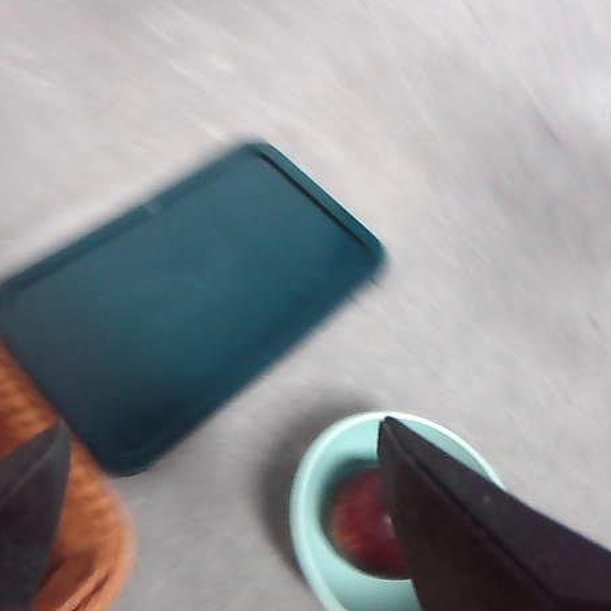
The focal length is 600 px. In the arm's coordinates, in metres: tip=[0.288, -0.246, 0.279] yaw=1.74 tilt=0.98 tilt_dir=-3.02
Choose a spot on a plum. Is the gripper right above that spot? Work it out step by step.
Plum: pixel (366, 520)
Going straight down, the gripper lands: below the picture
Offset right in the picture ≈ 0.086 m
Offset up in the picture ≈ 0.039 m
Picture right, in the arm's axes = (cos(yaw), sin(yaw)) = (cos(1.74), sin(1.74)) = (-0.168, 0.986)
Picture up, in the arm's axes = (-sin(yaw), cos(yaw)) = (-0.986, -0.168)
Move = offset right · picture right + offset up · picture up = 0.086 · (-0.168, 0.986) + 0.039 · (-0.986, -0.168) = (-0.053, 0.078) m
Goal = tip + move = (0.288, -0.246) + (-0.053, 0.078) = (0.235, -0.168) m
Distance to move = √((-0.053)² + 0.078²) = 0.094 m
Lined up (within 0.02 m)? 0.094 ≥ 0.02, so no
